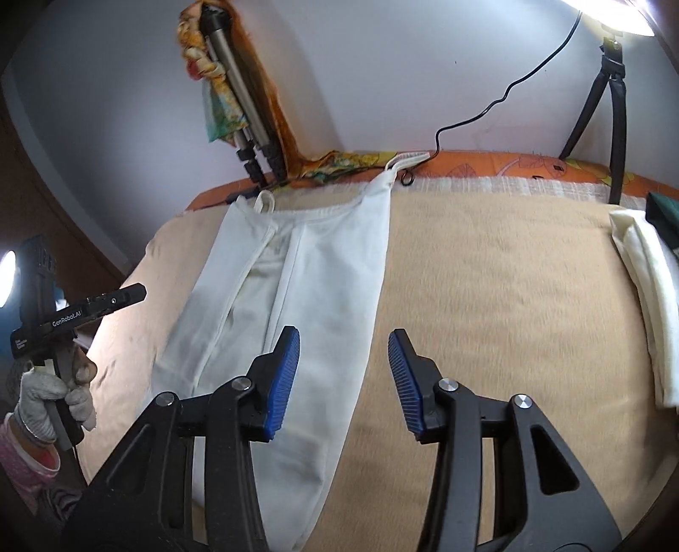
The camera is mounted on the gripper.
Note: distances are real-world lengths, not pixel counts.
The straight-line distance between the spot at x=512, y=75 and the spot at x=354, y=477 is 41 centimetres.
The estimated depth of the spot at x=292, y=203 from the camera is 33 centimetres.
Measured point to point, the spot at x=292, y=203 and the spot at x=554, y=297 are 31 centimetres apart.
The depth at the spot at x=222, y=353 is 21 centimetres.
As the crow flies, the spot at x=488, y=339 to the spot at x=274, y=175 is 35 centimetres.
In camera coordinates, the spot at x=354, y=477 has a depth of 12 centimetres.
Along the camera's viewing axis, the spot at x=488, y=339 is 15 centimetres out.
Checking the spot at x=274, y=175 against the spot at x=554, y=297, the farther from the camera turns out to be the spot at x=274, y=175.
